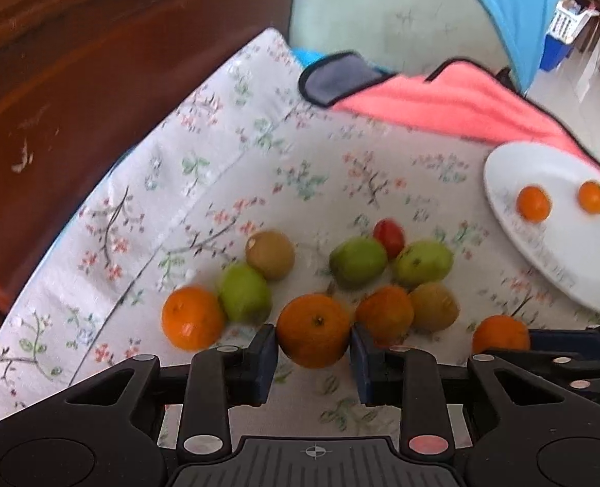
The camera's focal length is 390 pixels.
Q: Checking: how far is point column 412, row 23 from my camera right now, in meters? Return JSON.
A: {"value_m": 0.393}
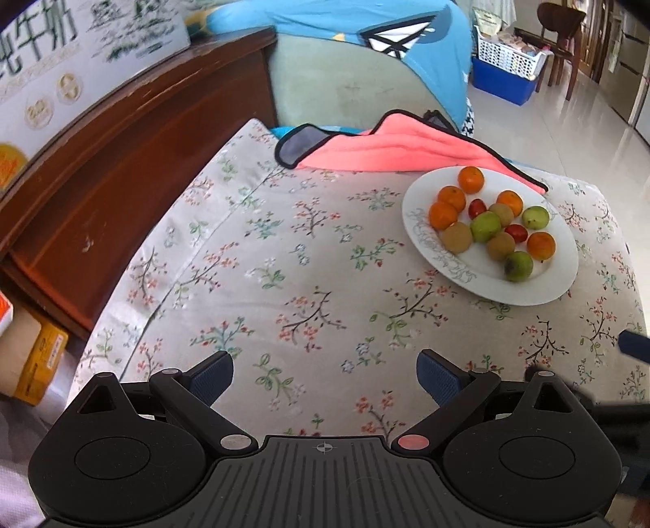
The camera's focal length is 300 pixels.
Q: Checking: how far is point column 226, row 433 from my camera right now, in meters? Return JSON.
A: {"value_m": 0.063}
